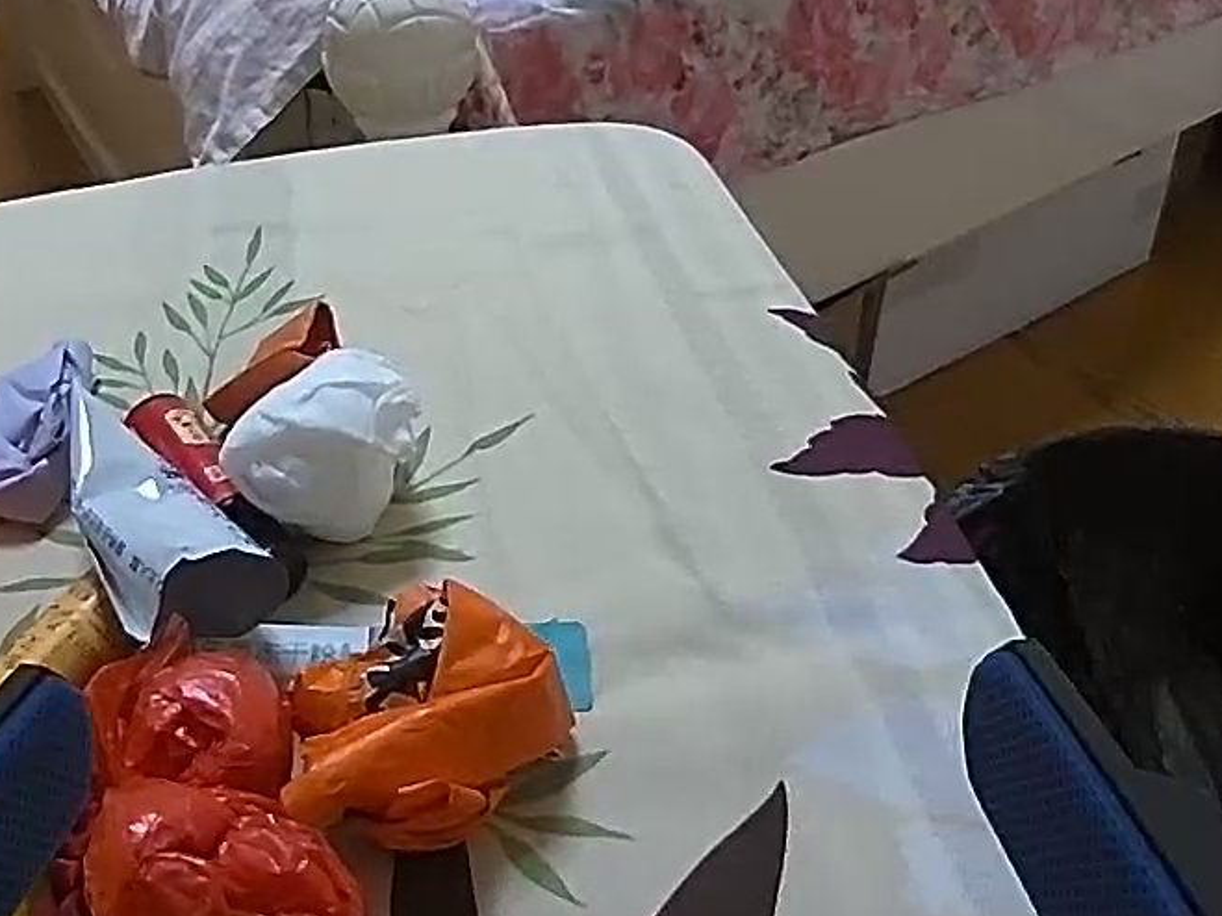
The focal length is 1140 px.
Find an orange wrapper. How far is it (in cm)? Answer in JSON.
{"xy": [410, 729], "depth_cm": 20.1}
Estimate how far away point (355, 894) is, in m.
0.175
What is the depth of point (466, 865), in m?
0.215
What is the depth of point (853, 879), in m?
0.210
